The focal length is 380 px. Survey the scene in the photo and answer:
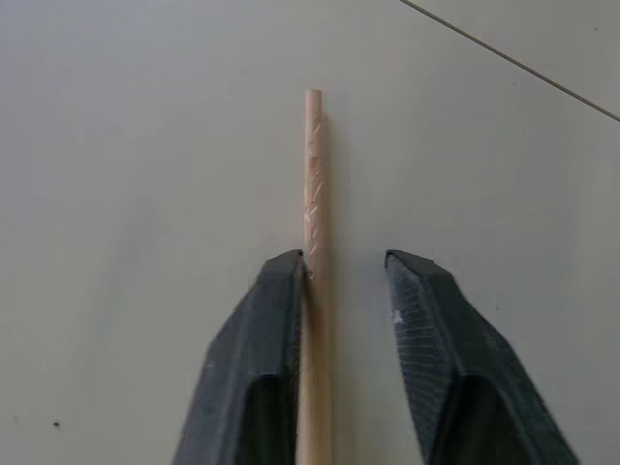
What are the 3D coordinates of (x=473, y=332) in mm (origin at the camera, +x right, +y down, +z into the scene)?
(28, 17, 65)

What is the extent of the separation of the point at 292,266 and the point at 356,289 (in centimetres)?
3.2

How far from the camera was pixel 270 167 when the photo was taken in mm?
115

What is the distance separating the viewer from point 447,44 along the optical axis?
0.132m

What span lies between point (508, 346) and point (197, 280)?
0.079 m

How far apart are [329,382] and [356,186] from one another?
5.6cm

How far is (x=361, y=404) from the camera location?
0.332 feet

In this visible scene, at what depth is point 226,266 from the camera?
0.356 feet

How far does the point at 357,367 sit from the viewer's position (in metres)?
0.103

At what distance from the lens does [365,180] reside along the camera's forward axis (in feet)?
0.381

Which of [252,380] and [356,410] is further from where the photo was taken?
[356,410]

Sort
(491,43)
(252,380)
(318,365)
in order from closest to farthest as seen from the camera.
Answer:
(252,380)
(318,365)
(491,43)

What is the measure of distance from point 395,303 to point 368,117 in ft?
0.204

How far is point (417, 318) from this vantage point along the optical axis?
0.076m

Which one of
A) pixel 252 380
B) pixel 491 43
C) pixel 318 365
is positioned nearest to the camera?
pixel 252 380

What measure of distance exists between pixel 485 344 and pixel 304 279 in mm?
46

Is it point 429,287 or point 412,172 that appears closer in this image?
point 429,287

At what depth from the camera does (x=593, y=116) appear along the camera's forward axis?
0.131 metres

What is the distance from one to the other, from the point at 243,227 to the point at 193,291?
0.075 ft

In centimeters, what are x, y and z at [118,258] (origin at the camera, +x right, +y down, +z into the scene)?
(-5.5, 0.7, 10.8)

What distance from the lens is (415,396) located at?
0.077m

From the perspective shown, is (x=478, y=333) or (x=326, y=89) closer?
(x=478, y=333)

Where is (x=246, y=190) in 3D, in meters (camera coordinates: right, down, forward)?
(-0.019, -0.013, 0.114)
